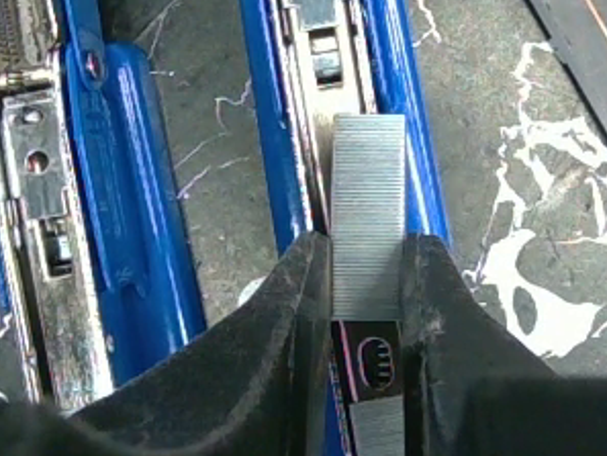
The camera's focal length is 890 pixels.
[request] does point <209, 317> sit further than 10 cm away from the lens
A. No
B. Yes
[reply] B. Yes
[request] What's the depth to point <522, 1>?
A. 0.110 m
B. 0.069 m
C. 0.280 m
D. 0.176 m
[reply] D. 0.176 m
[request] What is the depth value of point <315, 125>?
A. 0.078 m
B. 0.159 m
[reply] B. 0.159 m
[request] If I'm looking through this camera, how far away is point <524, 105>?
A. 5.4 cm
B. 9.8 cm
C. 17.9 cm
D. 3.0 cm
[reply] C. 17.9 cm
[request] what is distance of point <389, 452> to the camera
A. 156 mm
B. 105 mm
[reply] A. 156 mm
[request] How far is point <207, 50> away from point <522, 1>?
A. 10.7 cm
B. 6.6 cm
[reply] B. 6.6 cm
